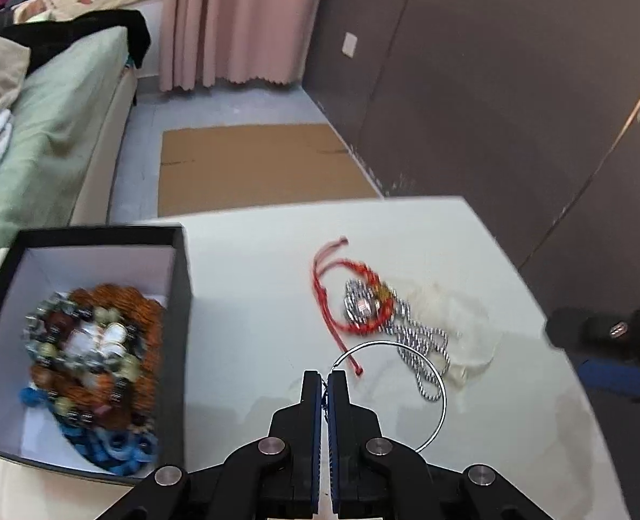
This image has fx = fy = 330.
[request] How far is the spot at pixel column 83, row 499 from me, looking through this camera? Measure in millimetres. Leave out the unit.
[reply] 97
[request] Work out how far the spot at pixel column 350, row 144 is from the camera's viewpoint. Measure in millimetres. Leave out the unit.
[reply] 1206
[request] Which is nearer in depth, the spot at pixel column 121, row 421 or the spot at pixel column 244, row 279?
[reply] spot at pixel column 121, row 421
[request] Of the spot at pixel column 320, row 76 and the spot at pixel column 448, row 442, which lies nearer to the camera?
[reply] spot at pixel column 448, row 442
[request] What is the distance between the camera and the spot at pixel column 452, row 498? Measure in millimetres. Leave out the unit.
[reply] 55
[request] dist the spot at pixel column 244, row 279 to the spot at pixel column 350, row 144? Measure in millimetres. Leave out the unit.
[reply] 1112
